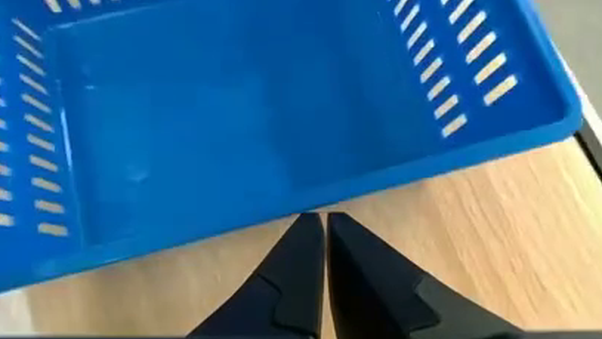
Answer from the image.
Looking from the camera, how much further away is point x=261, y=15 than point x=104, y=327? The gap is 35 millimeters.
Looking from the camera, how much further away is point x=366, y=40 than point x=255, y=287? The gap is 146 millimeters.
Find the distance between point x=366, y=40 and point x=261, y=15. It comes to 49 millimeters.
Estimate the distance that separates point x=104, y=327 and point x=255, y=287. Estimated: 139 millimeters.
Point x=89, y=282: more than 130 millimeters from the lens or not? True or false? True
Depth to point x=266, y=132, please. It's 205 millimeters away.
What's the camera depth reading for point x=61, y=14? About 209 millimeters from the camera.
